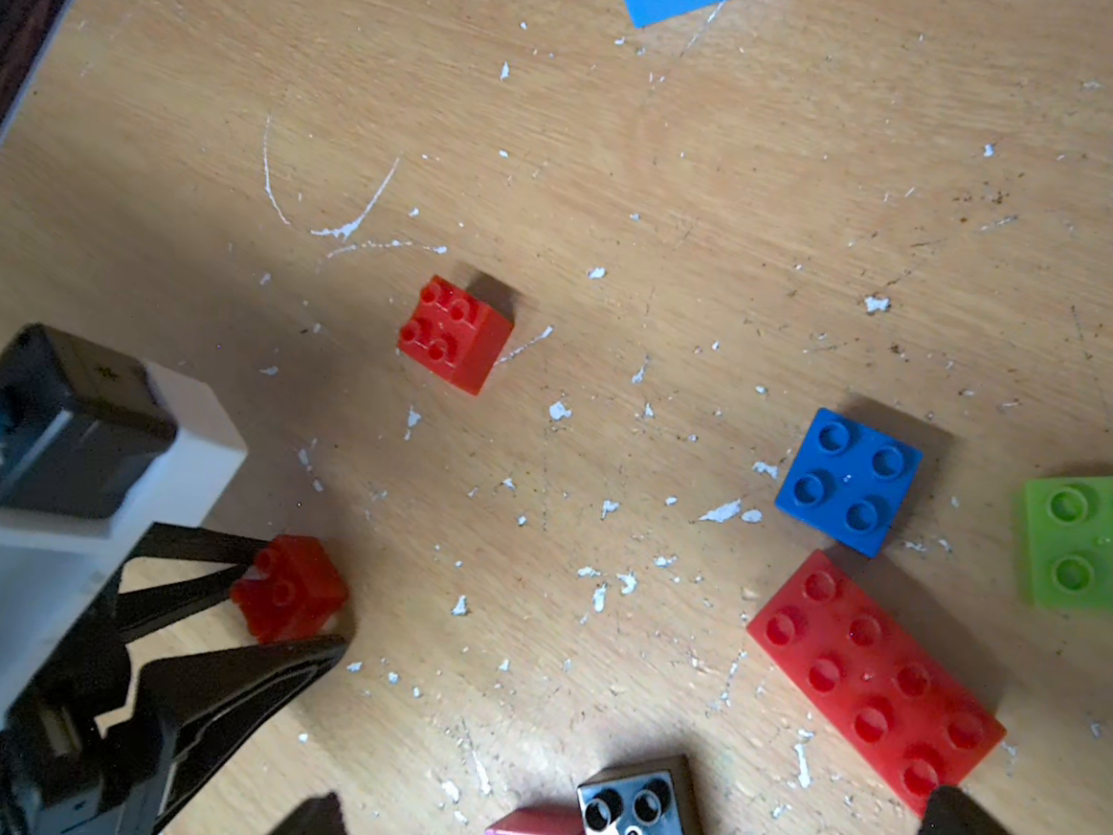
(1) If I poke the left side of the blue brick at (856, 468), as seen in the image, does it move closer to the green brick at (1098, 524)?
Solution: Yes.
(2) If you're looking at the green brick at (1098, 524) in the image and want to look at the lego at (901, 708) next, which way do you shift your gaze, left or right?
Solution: Left.
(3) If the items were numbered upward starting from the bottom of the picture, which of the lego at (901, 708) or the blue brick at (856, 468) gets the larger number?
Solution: The blue brick.
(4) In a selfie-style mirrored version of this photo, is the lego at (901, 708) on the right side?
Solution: No.
